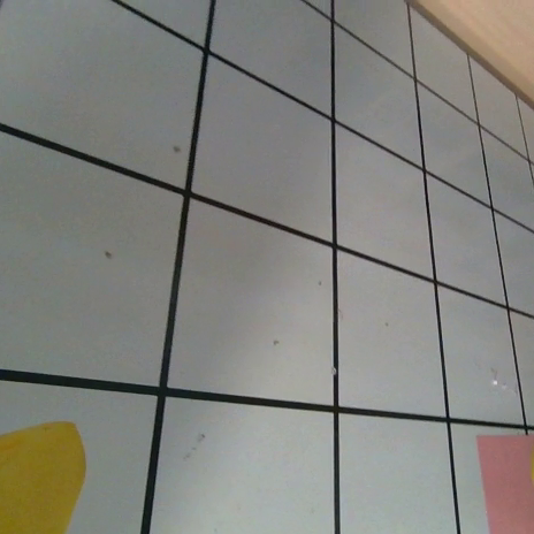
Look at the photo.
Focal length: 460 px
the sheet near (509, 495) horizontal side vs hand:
right
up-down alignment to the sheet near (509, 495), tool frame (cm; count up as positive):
-21.0
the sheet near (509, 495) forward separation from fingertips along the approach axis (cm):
15.2
